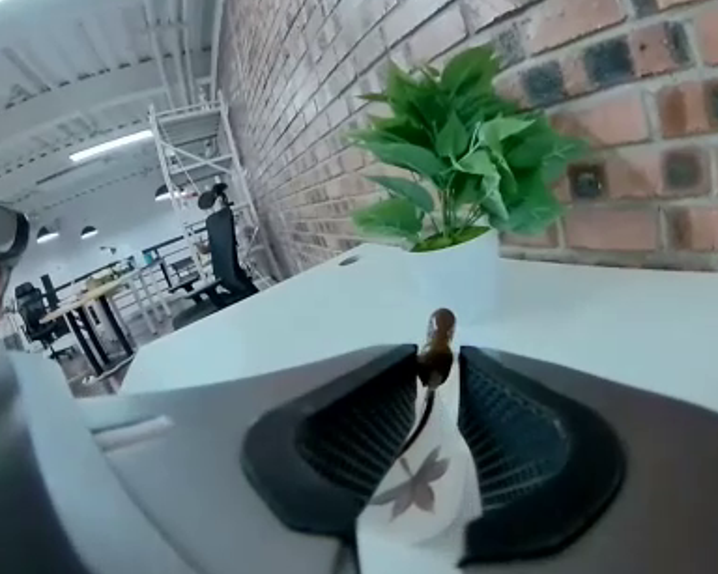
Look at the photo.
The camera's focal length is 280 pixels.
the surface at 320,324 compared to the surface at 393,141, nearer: surface at 393,141
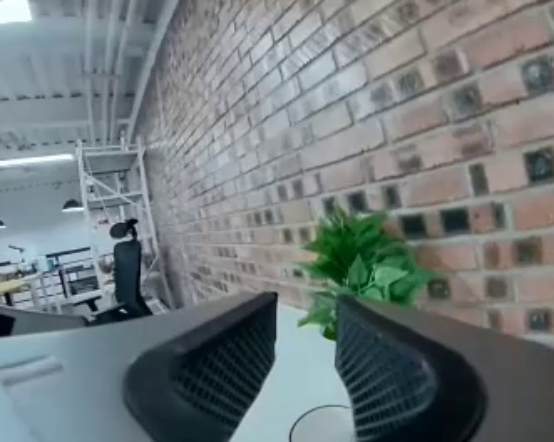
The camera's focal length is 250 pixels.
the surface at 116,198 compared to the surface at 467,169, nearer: surface at 467,169
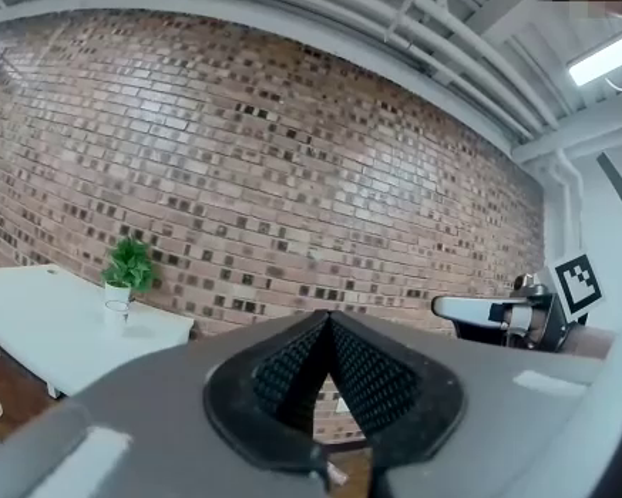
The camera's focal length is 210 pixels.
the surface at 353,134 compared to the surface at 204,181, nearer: surface at 204,181
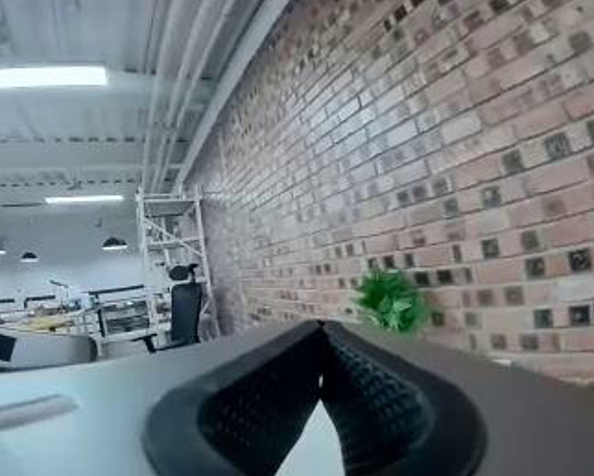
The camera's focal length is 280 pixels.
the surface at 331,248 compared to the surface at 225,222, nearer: surface at 331,248
